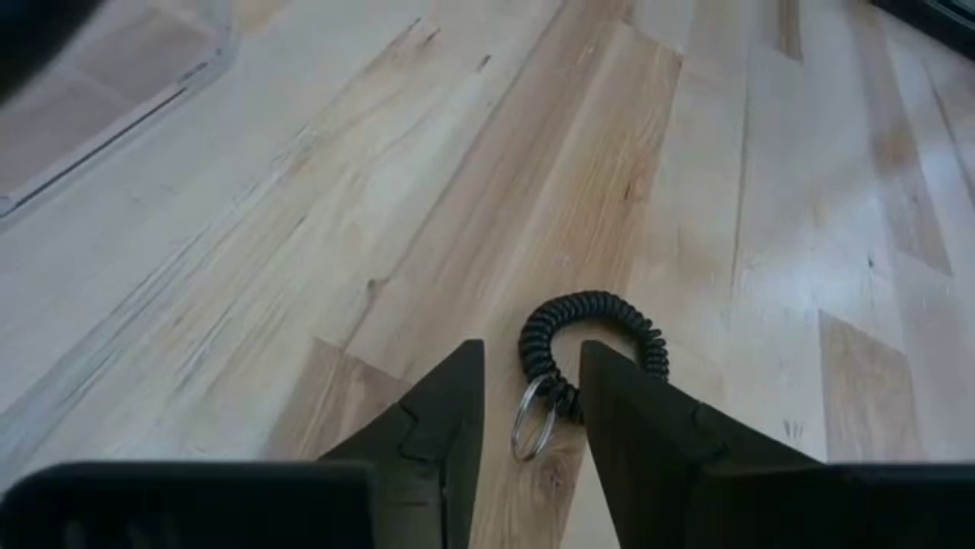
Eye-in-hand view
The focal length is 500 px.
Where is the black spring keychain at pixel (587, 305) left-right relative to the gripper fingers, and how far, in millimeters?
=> 22 right
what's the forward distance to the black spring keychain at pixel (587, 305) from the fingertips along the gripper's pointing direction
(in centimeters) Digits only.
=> 5.6
